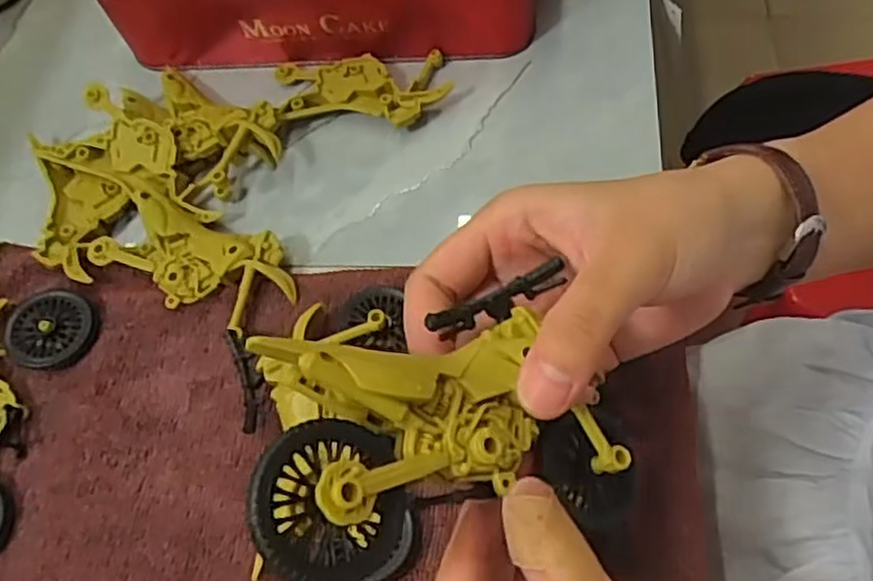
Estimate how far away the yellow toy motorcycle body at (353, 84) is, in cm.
39.6
